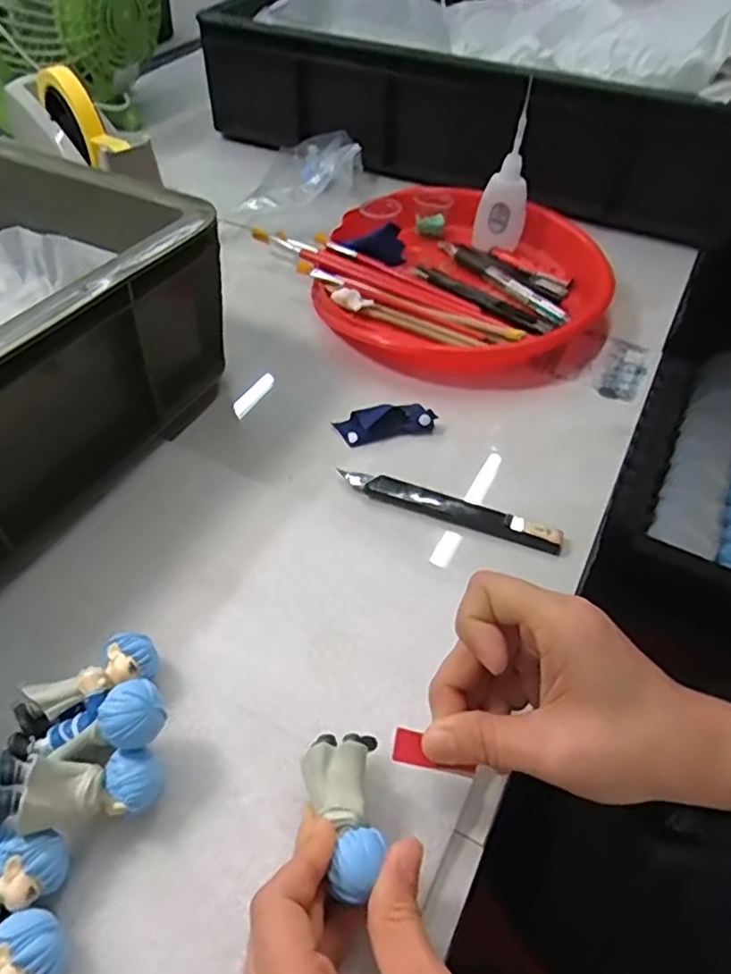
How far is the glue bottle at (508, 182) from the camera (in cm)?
55.9
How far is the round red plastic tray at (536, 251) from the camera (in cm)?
53.8
